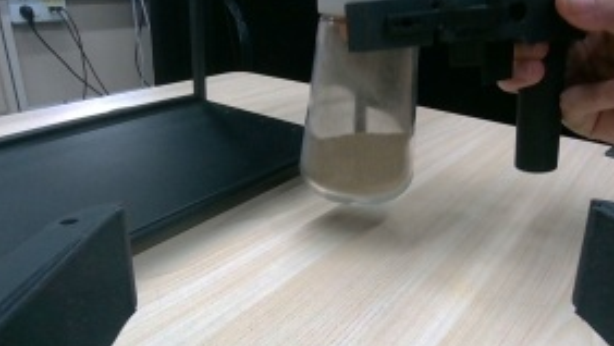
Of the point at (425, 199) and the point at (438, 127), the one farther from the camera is the point at (438, 127).
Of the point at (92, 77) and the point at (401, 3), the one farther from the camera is the point at (92, 77).
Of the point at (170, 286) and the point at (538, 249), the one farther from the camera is the point at (538, 249).
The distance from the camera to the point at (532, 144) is 28.0 cm.
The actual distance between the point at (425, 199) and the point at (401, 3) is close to 16.4 cm.
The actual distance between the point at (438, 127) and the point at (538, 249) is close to 24.3 cm.
